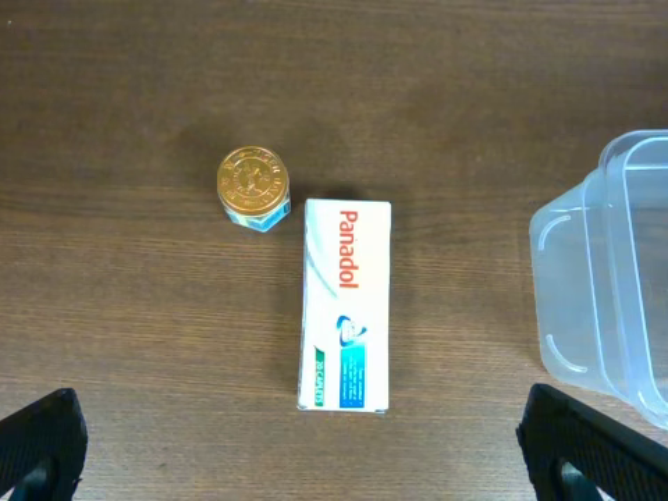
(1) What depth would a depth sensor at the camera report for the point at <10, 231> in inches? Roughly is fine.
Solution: Maybe 11 inches.
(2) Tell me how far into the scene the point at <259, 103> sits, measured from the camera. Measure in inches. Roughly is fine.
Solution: Depth: 12 inches.
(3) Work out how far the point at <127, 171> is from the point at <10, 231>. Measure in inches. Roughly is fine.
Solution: 3 inches or so.
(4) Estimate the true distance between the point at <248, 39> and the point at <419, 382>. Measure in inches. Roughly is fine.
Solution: Best guess: 10 inches.
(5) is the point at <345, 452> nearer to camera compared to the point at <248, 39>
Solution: Yep
